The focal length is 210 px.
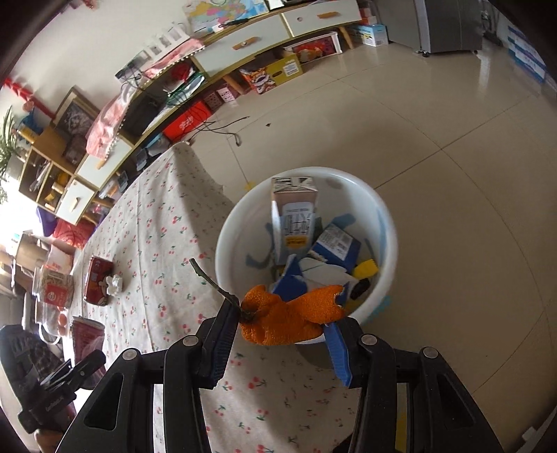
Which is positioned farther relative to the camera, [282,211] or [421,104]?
[421,104]

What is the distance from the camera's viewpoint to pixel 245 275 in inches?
10.11

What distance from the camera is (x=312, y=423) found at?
17.2 cm

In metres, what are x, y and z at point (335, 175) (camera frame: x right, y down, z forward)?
(0.060, -0.077, 0.221)

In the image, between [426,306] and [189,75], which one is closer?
[426,306]

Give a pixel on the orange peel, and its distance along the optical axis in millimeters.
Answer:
[289, 322], 99 millimeters

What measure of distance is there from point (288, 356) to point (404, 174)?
539 mm

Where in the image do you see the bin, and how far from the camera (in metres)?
[303,174], 0.239 metres

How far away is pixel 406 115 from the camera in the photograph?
560mm

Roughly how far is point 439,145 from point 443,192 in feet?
0.618

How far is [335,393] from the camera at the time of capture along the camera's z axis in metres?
0.232

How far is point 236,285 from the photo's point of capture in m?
0.226

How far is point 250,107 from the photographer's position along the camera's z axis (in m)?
0.887

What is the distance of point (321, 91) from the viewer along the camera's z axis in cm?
75.2

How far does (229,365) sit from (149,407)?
14.1 centimetres

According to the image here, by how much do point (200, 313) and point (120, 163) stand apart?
3.979 ft

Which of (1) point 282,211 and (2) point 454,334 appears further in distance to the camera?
(2) point 454,334

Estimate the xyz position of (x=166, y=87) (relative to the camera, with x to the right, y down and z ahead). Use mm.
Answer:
(-594, -828, 780)

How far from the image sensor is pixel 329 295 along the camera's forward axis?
0.097 metres
